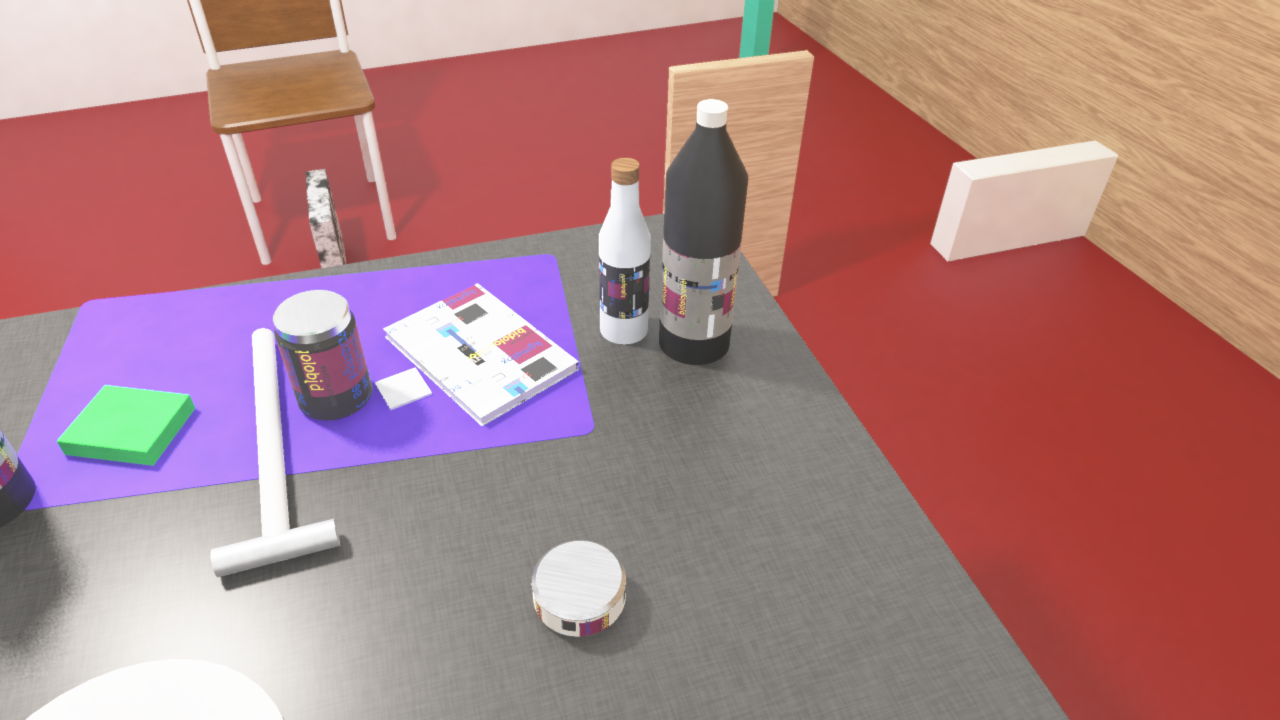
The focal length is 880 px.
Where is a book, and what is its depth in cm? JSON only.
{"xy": [481, 353], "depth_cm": 104.8}
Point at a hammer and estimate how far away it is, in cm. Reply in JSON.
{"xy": [271, 482], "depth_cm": 88.0}
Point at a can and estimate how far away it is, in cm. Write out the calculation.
Location: (579, 588)
Opposite edges: (579, 540), (579, 636)
Size in pixels = 636 - 540 = 96 px
Actual size ~ 8.7 cm
Depth = focal length * actual size / size in pixels = 880 * 8.7 / 96 = 79.7 cm
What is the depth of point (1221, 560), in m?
1.940
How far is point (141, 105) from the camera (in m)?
3.465
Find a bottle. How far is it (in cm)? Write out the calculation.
Location: (702, 241)
Opposite edges: (664, 229), (741, 235)
Size in pixels = sqrt((741 - 664)**2 + (235 - 229)**2) = 77 px
Actual size ~ 8.4 cm
Depth = focal length * actual size / size in pixels = 880 * 8.4 / 77 = 96.0 cm
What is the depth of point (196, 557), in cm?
84.4
